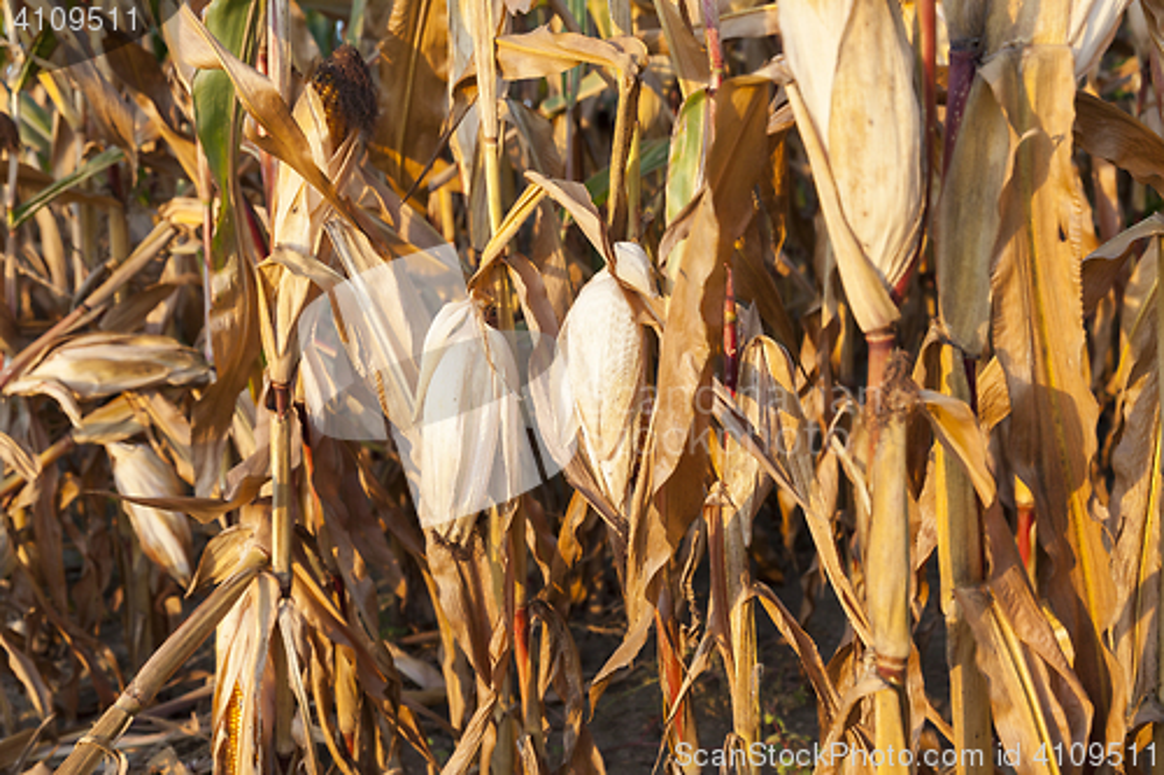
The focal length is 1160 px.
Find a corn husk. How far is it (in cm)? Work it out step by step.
Position in the image: (608, 371)
Endpoints: (608, 499), (620, 243)
Apparent size = √((620 − 608)² + (499 − 243)²) = 256 px
Physical size ≈ 19.7 cm
Distance from the camera = focal length × physical size / apparent size = 1160 × 19.7 / 256 = 89.3 cm
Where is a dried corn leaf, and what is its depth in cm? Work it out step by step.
Position in the image: (1053, 350)
Endpoints: (1025, 52), (1104, 722)
Apparent size = √((1104 − 1025)² + (722 − 52)²) = 675 px
Physical size ≈ 49.8 cm
Distance from the camera = focal length × physical size / apparent size = 1160 × 49.8 / 675 = 85.6 cm
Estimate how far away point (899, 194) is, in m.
0.741
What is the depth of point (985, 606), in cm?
87.5
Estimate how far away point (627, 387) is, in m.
0.892
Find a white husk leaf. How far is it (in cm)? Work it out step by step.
Position in the image: (469, 417)
Endpoints: (466, 301), (469, 513)
Apparent size = √((469 − 466)² + (513 − 301)²) = 212 px
Physical size ≈ 17.3 cm
Distance from the camera = focal length × physical size / apparent size = 1160 × 17.3 / 212 = 94.7 cm
